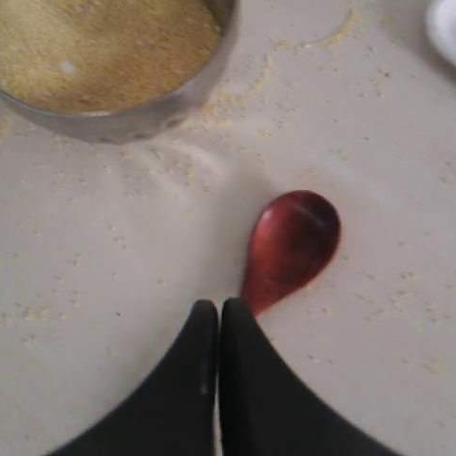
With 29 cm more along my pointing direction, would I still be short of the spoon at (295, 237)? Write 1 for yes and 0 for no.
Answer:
0
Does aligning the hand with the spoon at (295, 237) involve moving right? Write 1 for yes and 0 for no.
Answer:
1
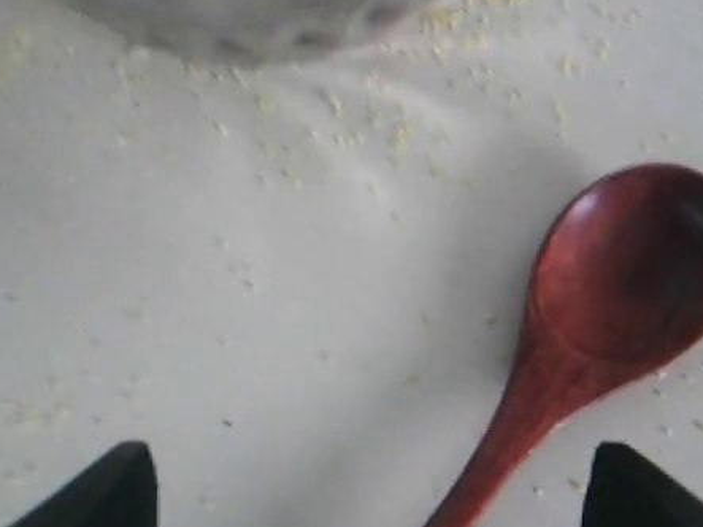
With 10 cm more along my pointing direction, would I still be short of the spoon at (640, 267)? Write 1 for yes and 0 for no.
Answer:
0
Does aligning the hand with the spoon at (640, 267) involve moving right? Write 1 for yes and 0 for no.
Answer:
1
